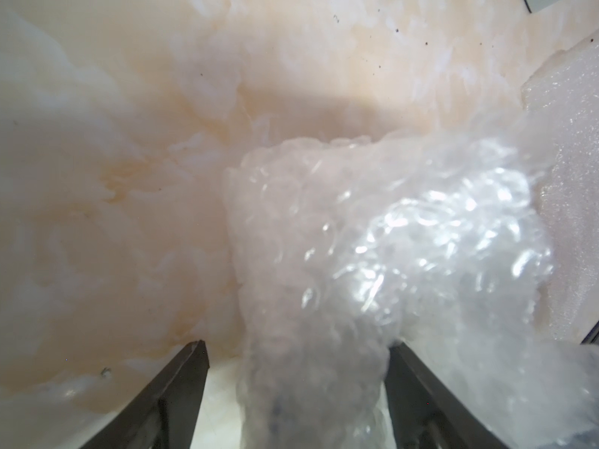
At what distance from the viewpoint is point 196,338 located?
0.10m

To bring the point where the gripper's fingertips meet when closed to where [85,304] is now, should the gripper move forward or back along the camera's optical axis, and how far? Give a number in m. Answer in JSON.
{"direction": "back", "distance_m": 0.017}

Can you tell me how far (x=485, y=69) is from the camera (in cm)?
18.4

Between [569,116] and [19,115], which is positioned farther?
[569,116]

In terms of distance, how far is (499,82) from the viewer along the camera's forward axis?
0.20m

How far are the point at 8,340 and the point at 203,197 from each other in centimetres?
6.8

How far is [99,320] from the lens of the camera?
8.1 cm

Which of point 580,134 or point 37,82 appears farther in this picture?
point 580,134

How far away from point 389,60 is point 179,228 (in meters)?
0.13

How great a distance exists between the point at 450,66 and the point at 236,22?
14.2 cm

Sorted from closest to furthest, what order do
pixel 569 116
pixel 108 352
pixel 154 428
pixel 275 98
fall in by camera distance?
1. pixel 154 428
2. pixel 108 352
3. pixel 275 98
4. pixel 569 116

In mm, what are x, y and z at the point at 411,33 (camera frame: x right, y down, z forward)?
(63, -101, 142)

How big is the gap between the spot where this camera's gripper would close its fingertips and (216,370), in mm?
33

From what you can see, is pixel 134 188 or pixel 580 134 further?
pixel 580 134

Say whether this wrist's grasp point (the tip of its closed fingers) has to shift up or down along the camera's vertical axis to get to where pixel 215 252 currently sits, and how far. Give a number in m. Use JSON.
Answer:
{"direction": "up", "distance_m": 0.038}

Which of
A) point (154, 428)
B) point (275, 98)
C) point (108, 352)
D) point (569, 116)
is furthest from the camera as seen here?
point (569, 116)

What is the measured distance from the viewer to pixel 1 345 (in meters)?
0.07

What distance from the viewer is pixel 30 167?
0.07 m

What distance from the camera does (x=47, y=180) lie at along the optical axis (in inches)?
2.78

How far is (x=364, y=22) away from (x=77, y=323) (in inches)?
6.58

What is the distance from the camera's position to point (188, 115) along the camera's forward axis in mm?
88

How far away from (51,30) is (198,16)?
0.04m

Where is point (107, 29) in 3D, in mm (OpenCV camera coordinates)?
(-59, -56, 73)

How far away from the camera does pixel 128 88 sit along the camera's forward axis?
0.08m

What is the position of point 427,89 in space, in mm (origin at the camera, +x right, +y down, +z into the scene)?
(77, -76, 153)

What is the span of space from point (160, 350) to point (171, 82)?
0.09 meters

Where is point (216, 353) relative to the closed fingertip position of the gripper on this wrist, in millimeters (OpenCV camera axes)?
(-31, 2, 7)
